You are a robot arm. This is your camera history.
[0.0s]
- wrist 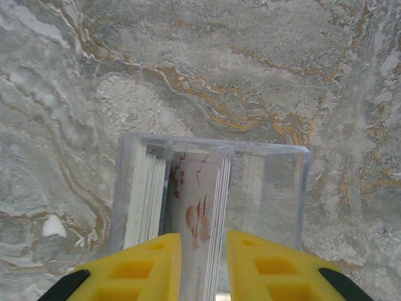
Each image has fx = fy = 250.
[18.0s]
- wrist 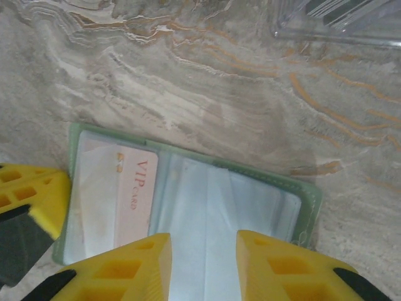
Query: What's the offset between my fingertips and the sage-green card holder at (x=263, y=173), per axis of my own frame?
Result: right by 1.3 in, then up by 0.2 in, then forward by 1.8 in
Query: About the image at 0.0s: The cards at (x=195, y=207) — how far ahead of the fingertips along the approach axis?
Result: ~1.3 in
